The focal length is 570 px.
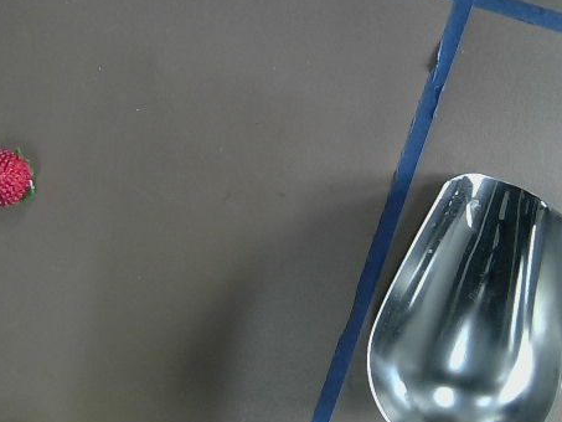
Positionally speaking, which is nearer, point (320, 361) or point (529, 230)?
point (529, 230)

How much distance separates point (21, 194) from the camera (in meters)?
0.32

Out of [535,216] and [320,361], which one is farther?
[320,361]

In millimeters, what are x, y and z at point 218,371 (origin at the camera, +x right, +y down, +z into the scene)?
(-36, 94, 335)

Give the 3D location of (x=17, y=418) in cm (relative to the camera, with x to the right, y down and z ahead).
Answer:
(-15.8, 12.5, 34.2)

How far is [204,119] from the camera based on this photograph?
326 millimetres

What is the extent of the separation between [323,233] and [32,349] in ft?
0.61

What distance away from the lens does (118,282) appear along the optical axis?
335 mm

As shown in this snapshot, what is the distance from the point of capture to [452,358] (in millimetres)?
304

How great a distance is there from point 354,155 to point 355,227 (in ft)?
0.13

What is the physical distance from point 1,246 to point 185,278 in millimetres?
111

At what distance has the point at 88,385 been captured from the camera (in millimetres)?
339

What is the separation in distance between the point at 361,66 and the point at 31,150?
0.20 meters

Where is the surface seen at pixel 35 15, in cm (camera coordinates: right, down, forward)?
(-14.2, -11.3, 32.7)

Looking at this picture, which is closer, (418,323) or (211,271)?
(418,323)

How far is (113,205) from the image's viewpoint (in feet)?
1.09

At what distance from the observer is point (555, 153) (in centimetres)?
31.9

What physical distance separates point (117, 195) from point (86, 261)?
4.3 cm

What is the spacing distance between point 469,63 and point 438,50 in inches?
0.74

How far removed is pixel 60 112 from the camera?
33.0 centimetres

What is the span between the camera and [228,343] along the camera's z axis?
33.4cm
